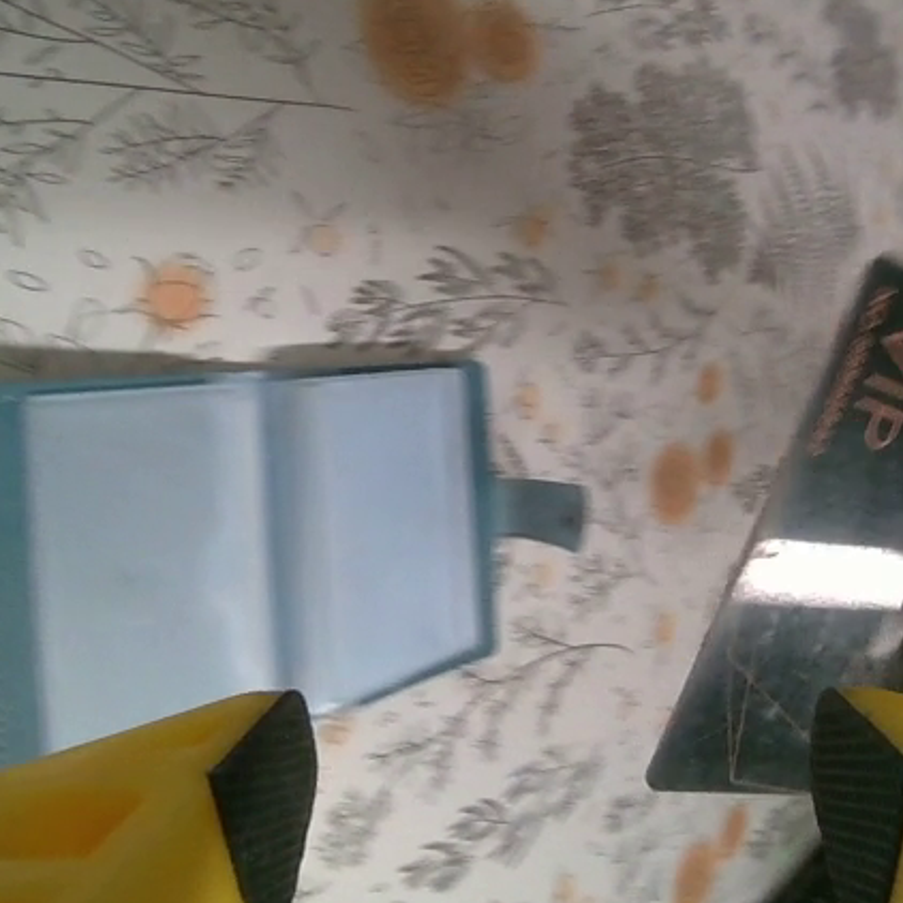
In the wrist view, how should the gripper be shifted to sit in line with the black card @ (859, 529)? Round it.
right 0.05m; up 0.00m
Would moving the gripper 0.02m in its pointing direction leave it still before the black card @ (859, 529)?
yes
